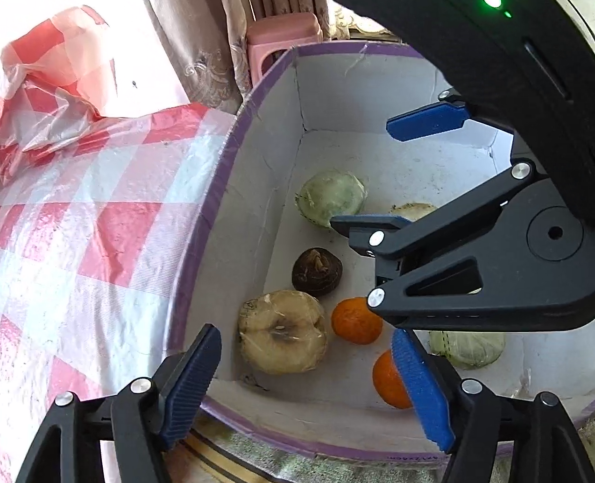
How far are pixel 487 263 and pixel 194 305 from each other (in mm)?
128

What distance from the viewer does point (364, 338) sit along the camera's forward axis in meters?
0.19

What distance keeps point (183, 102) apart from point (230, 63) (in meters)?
0.23

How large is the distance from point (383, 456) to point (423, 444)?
26 millimetres

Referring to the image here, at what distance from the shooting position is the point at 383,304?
0.306 feet

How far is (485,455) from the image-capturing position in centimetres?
4.0

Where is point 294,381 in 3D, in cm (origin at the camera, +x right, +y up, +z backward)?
(-0.3, -10.6, -19.9)

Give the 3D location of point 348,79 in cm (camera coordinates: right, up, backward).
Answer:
(5.2, 17.3, -26.9)

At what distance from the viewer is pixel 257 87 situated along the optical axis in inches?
8.02

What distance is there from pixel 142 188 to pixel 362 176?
0.21 meters

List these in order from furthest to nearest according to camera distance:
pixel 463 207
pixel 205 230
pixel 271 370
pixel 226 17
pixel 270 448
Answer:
pixel 226 17 → pixel 271 370 → pixel 205 230 → pixel 270 448 → pixel 463 207

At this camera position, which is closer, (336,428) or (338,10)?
(336,428)

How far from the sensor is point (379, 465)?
0.08 meters

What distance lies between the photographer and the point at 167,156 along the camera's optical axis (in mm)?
184

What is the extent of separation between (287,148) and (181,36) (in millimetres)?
821

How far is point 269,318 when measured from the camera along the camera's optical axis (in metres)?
0.20

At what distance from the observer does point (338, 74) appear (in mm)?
266

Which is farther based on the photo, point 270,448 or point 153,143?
point 153,143

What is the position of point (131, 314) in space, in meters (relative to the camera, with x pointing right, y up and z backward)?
(-0.087, -0.037, -0.130)

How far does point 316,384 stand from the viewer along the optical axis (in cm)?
19.7

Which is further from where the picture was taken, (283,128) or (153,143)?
(283,128)

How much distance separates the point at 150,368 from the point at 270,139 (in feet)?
0.65

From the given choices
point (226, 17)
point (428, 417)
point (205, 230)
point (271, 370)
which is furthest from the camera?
point (226, 17)
